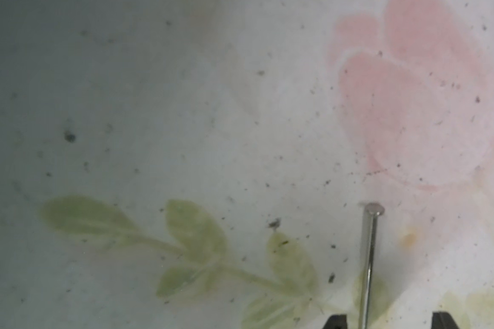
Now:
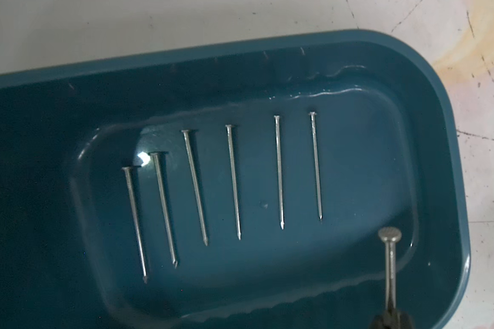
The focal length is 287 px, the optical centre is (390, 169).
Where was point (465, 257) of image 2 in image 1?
out of view
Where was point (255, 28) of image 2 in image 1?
out of view
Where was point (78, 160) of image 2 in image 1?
out of view
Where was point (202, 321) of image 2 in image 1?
out of view
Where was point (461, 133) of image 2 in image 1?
out of view
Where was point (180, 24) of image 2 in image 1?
out of view
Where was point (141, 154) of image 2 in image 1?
out of view
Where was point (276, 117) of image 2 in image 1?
out of view
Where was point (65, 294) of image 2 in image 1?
out of view
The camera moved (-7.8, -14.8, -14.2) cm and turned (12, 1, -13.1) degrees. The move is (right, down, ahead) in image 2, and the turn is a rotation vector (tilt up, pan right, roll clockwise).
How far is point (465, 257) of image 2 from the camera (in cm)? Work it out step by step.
In image 1: out of view, so can't triangulate
Depth by eye ≈ 16.0 cm
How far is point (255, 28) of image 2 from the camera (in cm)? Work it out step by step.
In image 1: out of view, so can't triangulate
Depth by eye ≈ 19.2 cm
